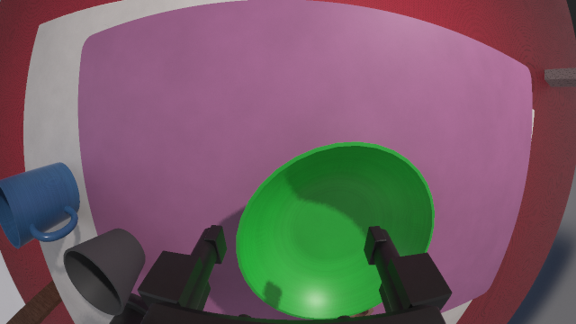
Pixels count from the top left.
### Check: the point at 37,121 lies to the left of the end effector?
yep

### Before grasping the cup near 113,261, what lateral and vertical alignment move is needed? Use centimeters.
left: 17.8 cm, down: 5.6 cm

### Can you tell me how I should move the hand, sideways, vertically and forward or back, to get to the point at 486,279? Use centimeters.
right: 37.7 cm, down: 21.5 cm, forward: 8.0 cm

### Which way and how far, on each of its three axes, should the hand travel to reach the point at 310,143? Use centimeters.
right: 1.3 cm, up: 3.7 cm, forward: 9.2 cm

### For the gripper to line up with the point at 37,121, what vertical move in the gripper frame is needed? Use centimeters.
up: 8.8 cm

